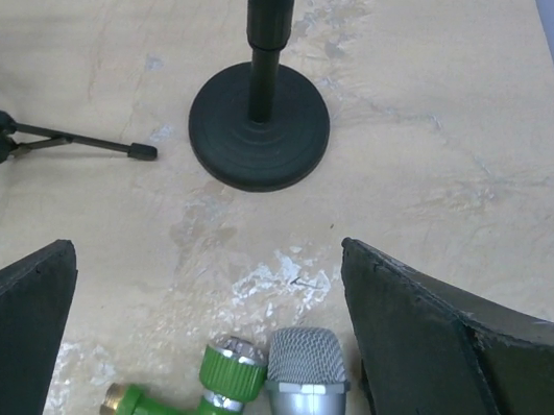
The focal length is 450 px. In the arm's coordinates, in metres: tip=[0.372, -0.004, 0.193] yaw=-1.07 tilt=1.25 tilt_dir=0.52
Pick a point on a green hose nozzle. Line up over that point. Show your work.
Green hose nozzle: pixel (234, 362)
Where the gripper would land: (225, 320)
Offset right in the picture ≈ 0.006 m
Offset up in the picture ≈ -0.027 m
Picture right, in the arm's axes = (cos(yaw), sin(yaw)) = (cos(-1.07), sin(-1.07)) = (0.480, -0.877)
Picture up, in the arm's axes = (-sin(yaw), cos(yaw)) = (0.877, 0.480)
Move = offset right * picture right + offset up * picture up = 0.006 * (0.480, -0.877) + (-0.027) * (0.877, 0.480) = (-0.021, -0.018) m
Target = tip + move = (0.372, -0.004) + (-0.021, -0.018) = (0.351, -0.022) m
Distance to move = sqrt((-0.021)^2 + (-0.018)^2) = 0.028 m
Already lined up (within 0.02 m)? 0.028 >= 0.02, so no
